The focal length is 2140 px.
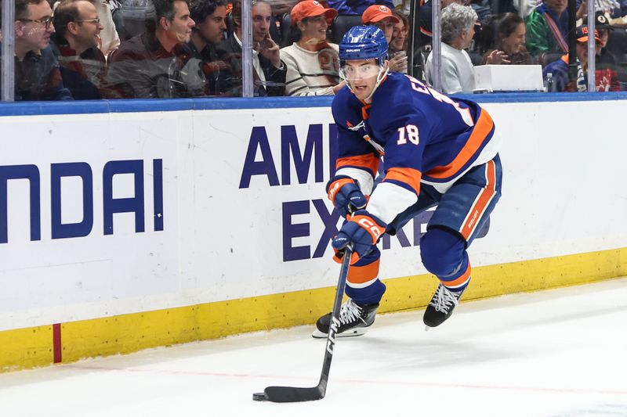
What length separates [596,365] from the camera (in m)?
7.53

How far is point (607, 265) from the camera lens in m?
11.7

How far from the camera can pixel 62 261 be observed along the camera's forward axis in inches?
302

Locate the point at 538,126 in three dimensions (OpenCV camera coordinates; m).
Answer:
(1.16, -0.42, 11.04)

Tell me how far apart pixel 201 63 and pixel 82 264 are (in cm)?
130

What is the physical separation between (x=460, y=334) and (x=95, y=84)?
1941mm

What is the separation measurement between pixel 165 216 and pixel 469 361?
1352 mm

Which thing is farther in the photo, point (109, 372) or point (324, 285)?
point (324, 285)

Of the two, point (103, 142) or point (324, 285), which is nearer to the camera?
point (103, 142)

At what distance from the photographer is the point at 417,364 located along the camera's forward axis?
7695mm

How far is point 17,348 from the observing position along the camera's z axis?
7.48 meters

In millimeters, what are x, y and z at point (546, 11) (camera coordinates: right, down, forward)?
(1236, -1047, 11352)

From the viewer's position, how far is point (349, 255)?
7.20 m

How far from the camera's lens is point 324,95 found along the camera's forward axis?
9.63 meters

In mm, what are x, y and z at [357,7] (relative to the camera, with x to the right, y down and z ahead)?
(202, -917, 9742)

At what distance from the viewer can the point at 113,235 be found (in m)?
7.96

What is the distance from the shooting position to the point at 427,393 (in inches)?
267

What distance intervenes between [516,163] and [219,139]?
8.56ft

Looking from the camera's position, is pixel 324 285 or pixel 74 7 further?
pixel 324 285

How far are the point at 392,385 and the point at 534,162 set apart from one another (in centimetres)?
420

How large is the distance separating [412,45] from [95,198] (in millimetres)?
2800
